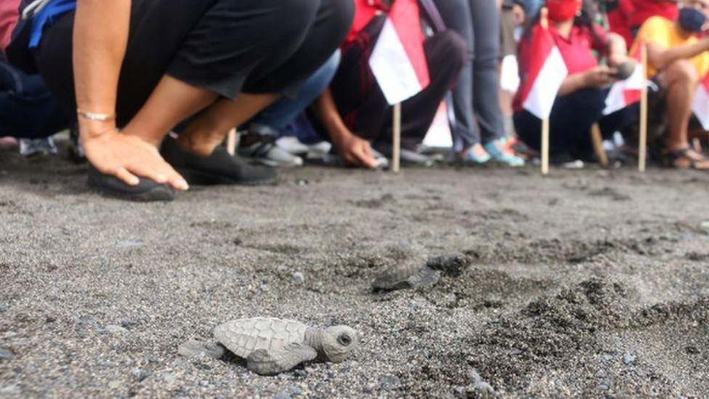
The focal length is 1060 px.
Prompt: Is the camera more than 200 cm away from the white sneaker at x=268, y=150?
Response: Yep.

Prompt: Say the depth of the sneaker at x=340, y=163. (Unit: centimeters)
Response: ~296.0 cm.

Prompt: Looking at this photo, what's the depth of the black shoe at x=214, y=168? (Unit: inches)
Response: ~89.3 in.

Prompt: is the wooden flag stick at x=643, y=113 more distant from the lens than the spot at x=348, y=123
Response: Yep.

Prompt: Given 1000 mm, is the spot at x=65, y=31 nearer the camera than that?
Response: Nope.

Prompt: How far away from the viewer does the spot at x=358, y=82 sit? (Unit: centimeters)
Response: ~283.8 cm.

